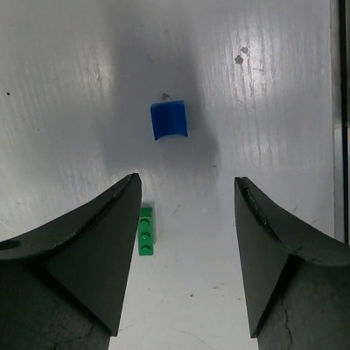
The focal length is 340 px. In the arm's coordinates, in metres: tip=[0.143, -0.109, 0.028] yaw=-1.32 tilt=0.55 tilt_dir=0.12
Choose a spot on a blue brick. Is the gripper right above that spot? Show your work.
Blue brick: pixel (168, 119)
Spot straight below the gripper: (184, 158)
Gap right in the picture ≈ -0.008 m
Gap up in the picture ≈ 0.022 m
Picture right, in the arm's axes = (cos(yaw), sin(yaw)) = (cos(-1.32), sin(-1.32)) = (0.248, -0.969)
Picture up, in the arm's axes = (-sin(yaw), cos(yaw)) = (0.969, 0.248)
Move = gap right · picture right + gap up · picture up = -0.008 · (0.248, -0.969) + 0.022 · (0.969, 0.248) = (0.019, 0.013) m
Target = tip + move = (0.143, -0.109) + (0.019, 0.013) = (0.162, -0.096) m
Distance to move = √(0.019² + 0.013²) = 0.023 m
Lined up (within 0.02 m)? 0.023 ≥ 0.02, so no
